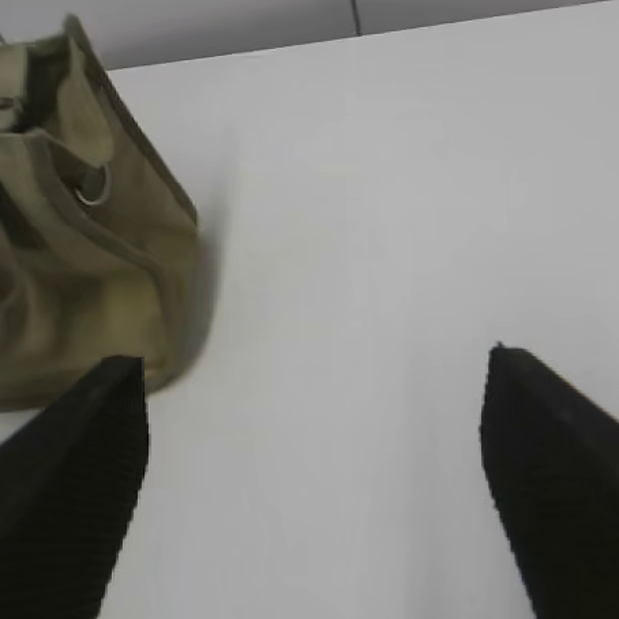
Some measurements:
Q: Would the gripper have to move left or right to meet the bag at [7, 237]? Use a full sentence.
A: The bag lies to the gripper's left.
Q: Project the fingertip-to-bag vector onto the approach axis: how long is it? Use a full sentence.
A: Only counting the approach direction, the bag is forward of the fingertip plane by 23.7 cm.
